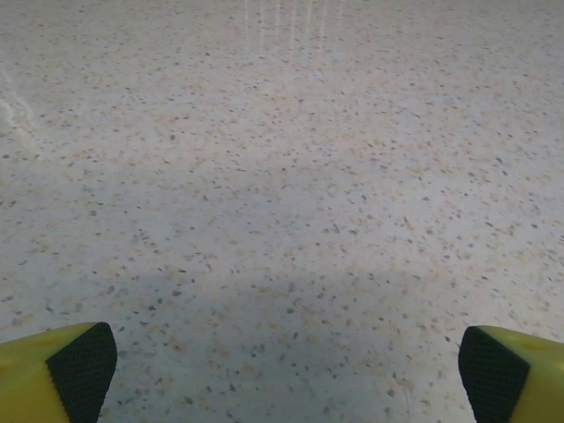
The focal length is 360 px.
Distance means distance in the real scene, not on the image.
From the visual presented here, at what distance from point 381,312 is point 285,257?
0.052 m

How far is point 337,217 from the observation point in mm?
198

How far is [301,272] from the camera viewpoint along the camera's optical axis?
0.176 metres

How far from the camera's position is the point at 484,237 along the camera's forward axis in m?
0.193

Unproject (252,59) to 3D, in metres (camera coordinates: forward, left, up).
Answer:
(0.296, 0.024, 0.125)

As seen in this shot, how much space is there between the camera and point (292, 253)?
183 millimetres

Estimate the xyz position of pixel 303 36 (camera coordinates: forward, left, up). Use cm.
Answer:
(32.3, -2.0, 15.8)

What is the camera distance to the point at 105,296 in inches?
6.50

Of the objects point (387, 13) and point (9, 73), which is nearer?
point (9, 73)

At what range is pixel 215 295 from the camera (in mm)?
167

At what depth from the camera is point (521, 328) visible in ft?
0.533

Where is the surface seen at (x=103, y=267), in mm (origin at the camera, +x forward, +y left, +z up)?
(174, 87, -27)

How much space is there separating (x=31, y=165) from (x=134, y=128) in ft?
0.210

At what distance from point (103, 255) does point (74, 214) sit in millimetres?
34

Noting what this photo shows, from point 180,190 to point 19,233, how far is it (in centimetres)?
8.4

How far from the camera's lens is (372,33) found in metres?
0.332

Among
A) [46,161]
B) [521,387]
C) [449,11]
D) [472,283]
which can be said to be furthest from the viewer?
[449,11]

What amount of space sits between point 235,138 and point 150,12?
7.97 inches

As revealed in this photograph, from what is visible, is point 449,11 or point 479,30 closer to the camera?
point 479,30

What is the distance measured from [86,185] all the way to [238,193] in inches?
3.46

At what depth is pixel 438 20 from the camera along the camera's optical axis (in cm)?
35.5

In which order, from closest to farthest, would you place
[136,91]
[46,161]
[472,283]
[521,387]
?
[521,387] → [472,283] → [46,161] → [136,91]

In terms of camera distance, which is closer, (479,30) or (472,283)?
(472,283)
